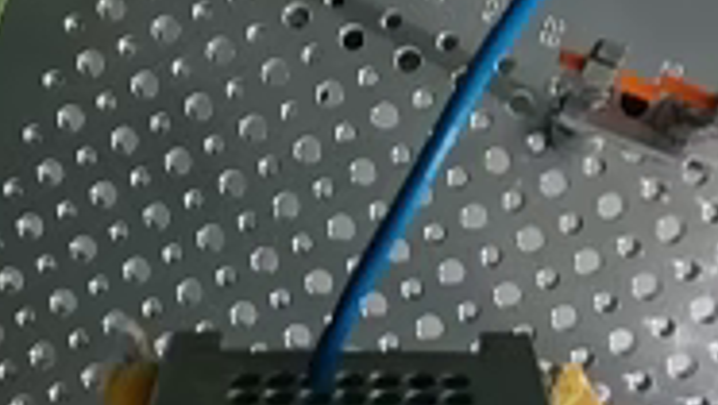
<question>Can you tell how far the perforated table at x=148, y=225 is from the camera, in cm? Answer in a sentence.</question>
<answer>The depth of the perforated table at x=148, y=225 is 39.4 centimetres.</answer>
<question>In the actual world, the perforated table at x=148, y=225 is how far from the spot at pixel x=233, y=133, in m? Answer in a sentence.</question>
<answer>The estimated distance from the spot at pixel x=233, y=133 to the perforated table at x=148, y=225 is 0.043 metres.</answer>
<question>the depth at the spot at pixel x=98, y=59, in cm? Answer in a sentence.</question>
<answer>The spot at pixel x=98, y=59 sits 39.3 centimetres from the camera.</answer>
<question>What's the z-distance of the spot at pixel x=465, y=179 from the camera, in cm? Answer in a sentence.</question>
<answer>The spot at pixel x=465, y=179 has a depth from the camera of 38.6 centimetres.</answer>
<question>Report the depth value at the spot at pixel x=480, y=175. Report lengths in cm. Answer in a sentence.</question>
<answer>The distance between the lens and the spot at pixel x=480, y=175 is 38.4 centimetres.</answer>
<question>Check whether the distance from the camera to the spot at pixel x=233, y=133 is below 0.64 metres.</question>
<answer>yep</answer>
